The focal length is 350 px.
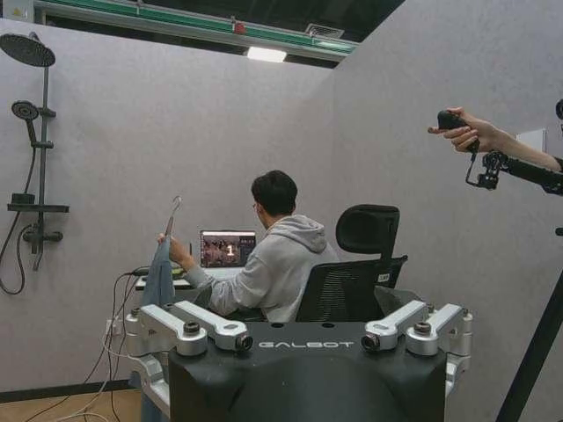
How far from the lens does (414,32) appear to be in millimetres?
1668

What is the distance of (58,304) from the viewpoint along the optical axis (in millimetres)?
2044

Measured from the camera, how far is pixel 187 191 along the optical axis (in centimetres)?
225.5

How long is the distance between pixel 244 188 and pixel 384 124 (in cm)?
98.1

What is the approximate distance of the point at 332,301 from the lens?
46.34 inches

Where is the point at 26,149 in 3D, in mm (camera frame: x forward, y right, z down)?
(2007, -1474, -378)

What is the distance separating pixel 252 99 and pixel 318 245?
4.608 feet

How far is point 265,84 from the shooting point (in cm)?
240.2

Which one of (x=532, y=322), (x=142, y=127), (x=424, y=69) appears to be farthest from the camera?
(x=142, y=127)

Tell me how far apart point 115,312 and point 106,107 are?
1.275 m

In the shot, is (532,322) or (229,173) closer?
(532,322)

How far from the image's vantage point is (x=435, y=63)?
1524 millimetres

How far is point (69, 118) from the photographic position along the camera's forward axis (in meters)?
2.070

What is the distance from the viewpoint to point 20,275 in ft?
6.535

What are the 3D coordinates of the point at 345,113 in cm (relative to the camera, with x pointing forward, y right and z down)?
(235.1, 46.1, -68.0)

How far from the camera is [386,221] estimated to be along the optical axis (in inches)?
45.31

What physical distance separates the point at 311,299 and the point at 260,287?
22.8 centimetres

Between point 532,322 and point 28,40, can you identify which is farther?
point 28,40

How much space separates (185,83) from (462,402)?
2.266m

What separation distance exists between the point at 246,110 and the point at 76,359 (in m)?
1.906

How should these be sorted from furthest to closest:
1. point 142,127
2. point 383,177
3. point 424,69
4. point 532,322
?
point 142,127 > point 383,177 > point 424,69 > point 532,322

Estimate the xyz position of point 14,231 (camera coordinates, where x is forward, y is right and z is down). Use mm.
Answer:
(1981, -1526, 107)

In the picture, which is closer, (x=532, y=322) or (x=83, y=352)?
(x=532, y=322)
